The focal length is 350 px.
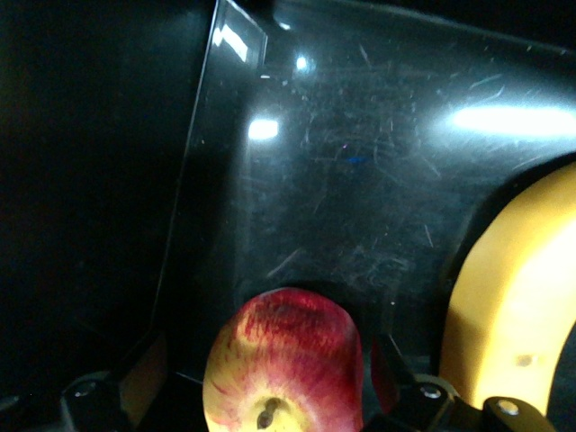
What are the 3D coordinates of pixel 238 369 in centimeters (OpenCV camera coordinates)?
(-1.9, 5.5, 12.7)

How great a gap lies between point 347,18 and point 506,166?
9.6 centimetres

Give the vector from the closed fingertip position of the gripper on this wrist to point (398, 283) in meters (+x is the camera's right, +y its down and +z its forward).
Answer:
(0.064, -0.030, 0.010)

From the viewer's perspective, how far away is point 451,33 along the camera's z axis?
0.147m

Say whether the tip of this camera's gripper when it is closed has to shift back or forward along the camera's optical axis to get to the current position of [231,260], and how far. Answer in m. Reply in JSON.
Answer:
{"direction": "forward", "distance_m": 0.027}

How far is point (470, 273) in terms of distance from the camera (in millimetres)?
147

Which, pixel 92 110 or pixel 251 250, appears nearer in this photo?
pixel 92 110

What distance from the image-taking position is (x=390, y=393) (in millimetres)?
120

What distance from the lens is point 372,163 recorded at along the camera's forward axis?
0.541 ft

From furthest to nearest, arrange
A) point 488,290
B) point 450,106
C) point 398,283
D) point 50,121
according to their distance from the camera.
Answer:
point 398,283 > point 450,106 > point 488,290 > point 50,121

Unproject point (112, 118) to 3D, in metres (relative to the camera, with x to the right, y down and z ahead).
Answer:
(-0.067, -0.038, 0.130)

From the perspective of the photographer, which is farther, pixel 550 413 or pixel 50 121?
pixel 550 413

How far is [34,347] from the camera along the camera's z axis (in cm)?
12.9

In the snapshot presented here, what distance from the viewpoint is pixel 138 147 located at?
14.9 centimetres

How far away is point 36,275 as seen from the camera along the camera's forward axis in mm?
120

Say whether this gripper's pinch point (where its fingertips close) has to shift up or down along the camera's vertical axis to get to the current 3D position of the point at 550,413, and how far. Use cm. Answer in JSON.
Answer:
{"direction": "down", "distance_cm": 3.4}

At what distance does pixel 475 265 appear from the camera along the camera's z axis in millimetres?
144

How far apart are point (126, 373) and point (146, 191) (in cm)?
8.2

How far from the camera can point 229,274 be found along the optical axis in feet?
0.635

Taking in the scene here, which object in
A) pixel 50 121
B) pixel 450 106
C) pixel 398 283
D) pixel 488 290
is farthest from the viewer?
pixel 398 283

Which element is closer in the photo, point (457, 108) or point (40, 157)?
point (40, 157)

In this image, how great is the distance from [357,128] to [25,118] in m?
0.126

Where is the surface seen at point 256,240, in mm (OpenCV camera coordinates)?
(-18, 11, 186)

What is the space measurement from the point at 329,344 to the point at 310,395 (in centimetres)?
1.9

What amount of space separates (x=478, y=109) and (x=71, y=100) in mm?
157

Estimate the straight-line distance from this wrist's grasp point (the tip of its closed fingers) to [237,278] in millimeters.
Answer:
46
